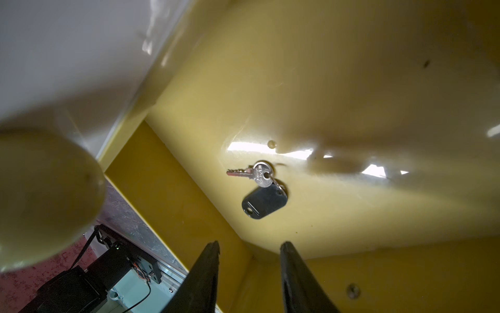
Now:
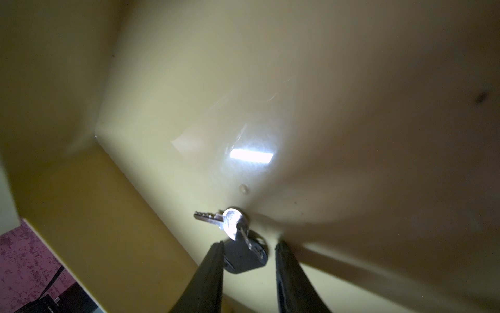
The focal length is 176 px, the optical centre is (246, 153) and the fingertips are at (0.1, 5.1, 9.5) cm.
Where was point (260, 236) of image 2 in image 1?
[283, 183]
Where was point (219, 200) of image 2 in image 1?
[250, 157]
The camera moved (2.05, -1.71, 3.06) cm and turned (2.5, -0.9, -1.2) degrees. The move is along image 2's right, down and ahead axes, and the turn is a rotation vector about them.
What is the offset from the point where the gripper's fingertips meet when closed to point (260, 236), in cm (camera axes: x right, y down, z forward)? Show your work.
Match in image 1: (283, 183)
Lens distortion: small
Corrected for the turn = (283, 183) rotated by (-2.5, 0.9, 1.2) degrees = (286, 192)
Shift in y = 192 - 236 = -44 px
Pixels from centre = 192 - 153 = 39 px
Depth = (focal length * move down - pixels from centre * move ahead) / shift = (176 * (-1.71) - 39 * 3.06) / (-44) = (-300.96 - 119.34) / (-44) = -420.3 / (-44) = 9.6 cm
Right of the camera ≈ 0.8 cm
Down from the camera ≈ 4.2 cm
From the fingertips = (right, down, depth) - fingertips = (0.8, 4.2, 9.6) - (0.1, 5.1, 9.5) = (0.7, -0.9, 0.1) cm
Would the fingertips close on that exact spot? yes
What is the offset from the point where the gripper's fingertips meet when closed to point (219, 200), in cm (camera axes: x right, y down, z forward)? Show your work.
Match in image 1: (250, 157)
Lens distortion: small
Corrected for the turn = (250, 157) rotated by (-2.5, 0.9, 1.2) degrees = (253, 165)
Shift in y = 165 - 200 = -35 px
Pixels from centre = 165 - 153 = 12 px
Depth = (focal length * move down - pixels from centre * move ahead) / shift = (176 * (-1.71) - 12 * 3.06) / (-35) = (-300.96 - 36.72) / (-35) = -337.68 / (-35) = 9.6 cm
Right of the camera = (x - centre x) * depth / focal length = (219 - 246) * 9.6 / 176 = -1.5 cm
Down from the camera = (y - centre y) * depth / focal length = (200 - 153) * 9.6 / 176 = 2.6 cm
From the fingertips = (right, down, depth) - fingertips = (-1.5, 2.6, 9.6) - (0.1, 5.1, 9.5) = (-1.6, -2.5, 0.1) cm
Would the fingertips close on that exact spot? no
